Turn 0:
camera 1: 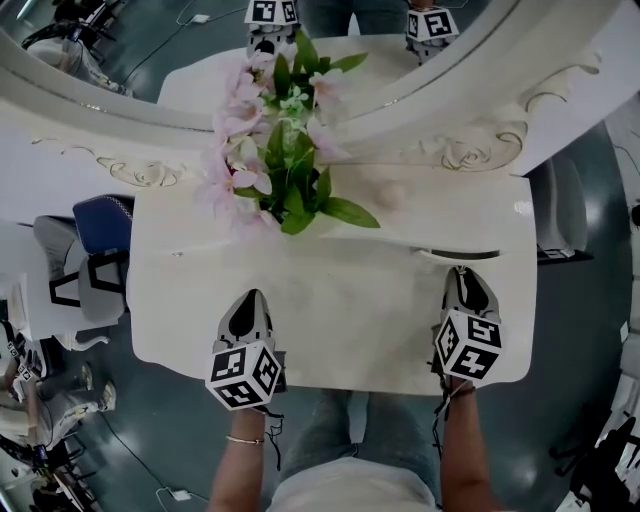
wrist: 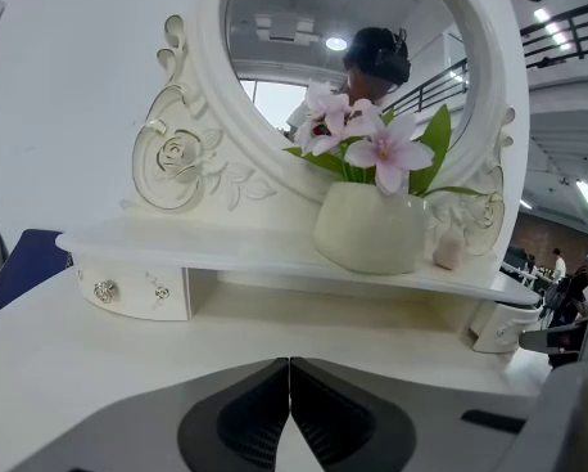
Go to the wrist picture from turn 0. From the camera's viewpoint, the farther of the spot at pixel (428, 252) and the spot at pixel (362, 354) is the spot at pixel (428, 252).
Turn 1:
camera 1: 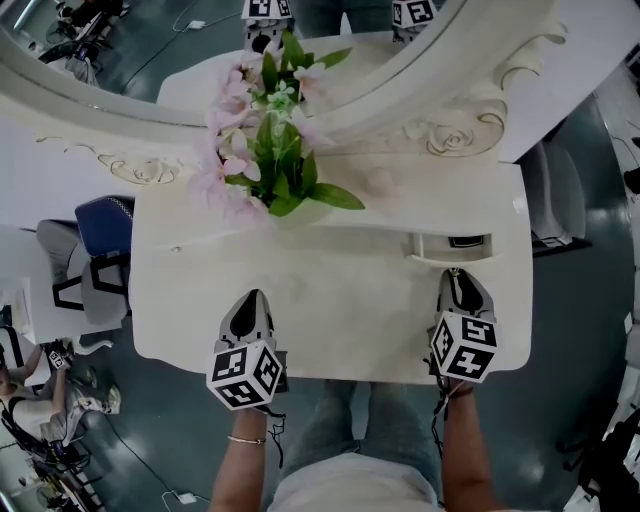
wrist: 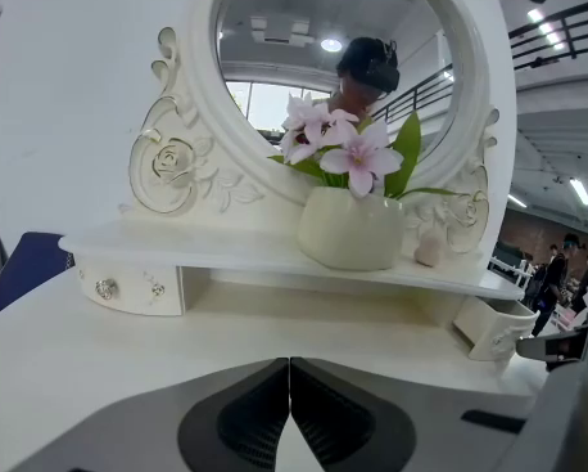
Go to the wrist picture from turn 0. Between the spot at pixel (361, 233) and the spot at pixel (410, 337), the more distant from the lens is the spot at pixel (410, 337).
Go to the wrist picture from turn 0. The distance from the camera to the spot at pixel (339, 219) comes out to 7 inches.
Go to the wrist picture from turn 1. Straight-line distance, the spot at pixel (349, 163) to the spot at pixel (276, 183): 5 inches.
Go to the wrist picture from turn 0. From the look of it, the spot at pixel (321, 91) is 7 inches from the camera.
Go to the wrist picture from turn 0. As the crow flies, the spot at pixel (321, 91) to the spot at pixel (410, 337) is 12 inches.
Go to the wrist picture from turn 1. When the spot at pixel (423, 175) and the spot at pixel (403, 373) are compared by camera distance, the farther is the spot at pixel (423, 175).
